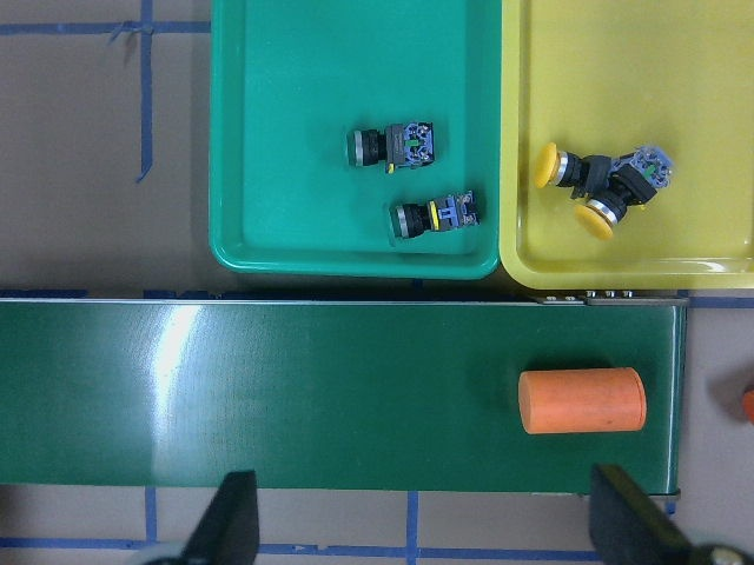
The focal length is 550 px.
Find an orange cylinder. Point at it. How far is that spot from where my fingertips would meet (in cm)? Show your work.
Where the fingertips would meet: at (419, 479), depth ≈ 16.0 cm
Orange cylinder: at (574, 400), depth ≈ 40.4 cm
Forward = object depth - fingertip depth = 40.4 - 16.0 = 24.4 cm
Right of the fingertips ≈ 13.2 cm
Down from the fingertips ≈ 3.0 cm
Distance = sqrt(forward^2 + right^2 + down^2) = sqrt(24.4^2 + 13.2^2 + 3.0^2) = 27.9 cm
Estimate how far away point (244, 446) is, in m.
0.436
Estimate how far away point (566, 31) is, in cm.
47.3
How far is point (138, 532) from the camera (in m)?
0.517
